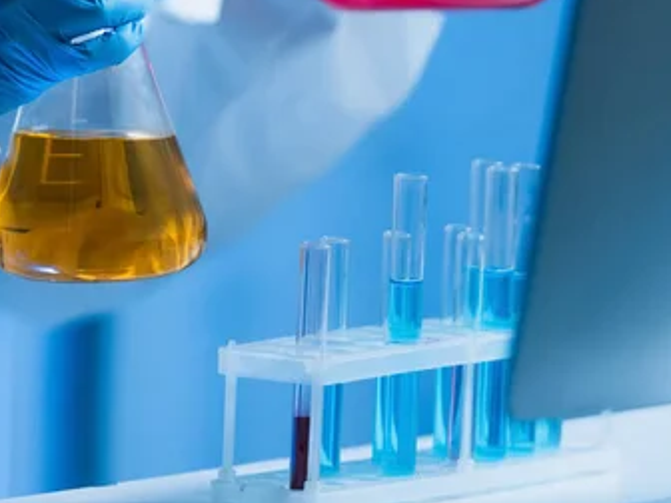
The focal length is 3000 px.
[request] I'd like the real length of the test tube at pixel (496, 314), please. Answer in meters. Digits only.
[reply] 0.15
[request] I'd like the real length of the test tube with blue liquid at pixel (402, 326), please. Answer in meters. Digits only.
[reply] 0.15
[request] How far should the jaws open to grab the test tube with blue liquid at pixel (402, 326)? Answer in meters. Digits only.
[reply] 0.02
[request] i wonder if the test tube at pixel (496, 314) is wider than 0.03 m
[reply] No
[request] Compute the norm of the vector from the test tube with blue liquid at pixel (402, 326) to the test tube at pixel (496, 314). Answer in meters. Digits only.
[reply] 0.06
